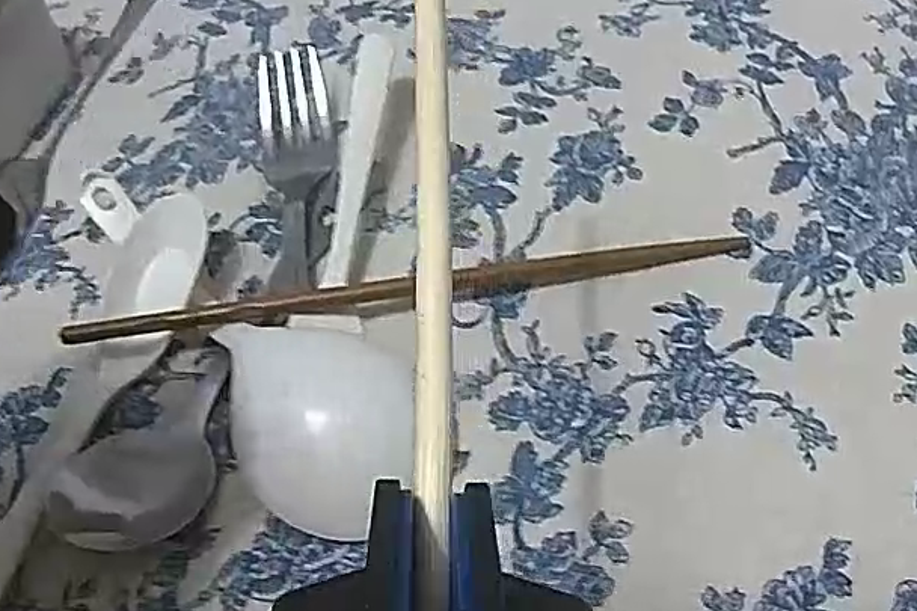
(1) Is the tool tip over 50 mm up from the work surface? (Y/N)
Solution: Y
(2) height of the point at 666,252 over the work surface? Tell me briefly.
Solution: Its height is 0 mm.
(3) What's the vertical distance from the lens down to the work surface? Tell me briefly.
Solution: It's 210 mm up.
